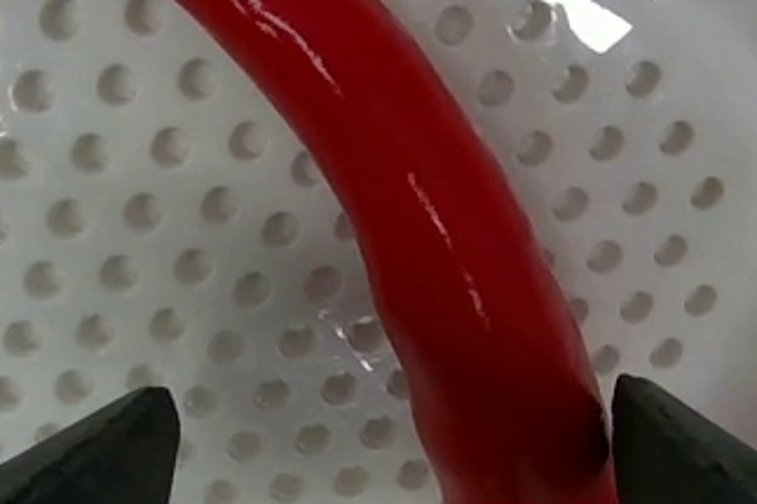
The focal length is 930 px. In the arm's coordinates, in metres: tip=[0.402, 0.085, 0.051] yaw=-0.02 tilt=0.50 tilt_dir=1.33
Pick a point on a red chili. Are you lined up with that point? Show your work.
Red chili: at (479, 322)
Where the gripper would land: (382, 353)
Offset right in the picture ≈ 0.012 m
Offset up in the picture ≈ 0.021 m
Picture right, in the arm's axes = (cos(yaw), sin(yaw)) = (cos(-0.02), sin(-0.02)) = (1.000, -0.020)
Picture up, in the arm's axes = (-sin(yaw), cos(yaw)) = (0.020, 1.000)
Move = offset right × picture right + offset up × picture up = 0.012 × (1.000, -0.020) + 0.021 × (0.020, 1.000) = (0.012, 0.021) m
New position = tip + move = (0.402, 0.085) + (0.012, 0.021) = (0.414, 0.106) m
Distance to move = √(0.012² + 0.021²) = 0.024 m
Lined up (within 0.02 m)? 0.024 ≥ 0.02, so no
